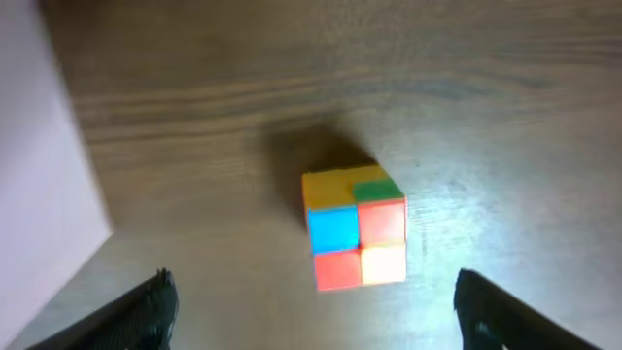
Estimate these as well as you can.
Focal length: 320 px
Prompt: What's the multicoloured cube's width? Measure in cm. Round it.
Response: 5cm.

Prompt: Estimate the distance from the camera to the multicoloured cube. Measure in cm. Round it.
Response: 16cm.

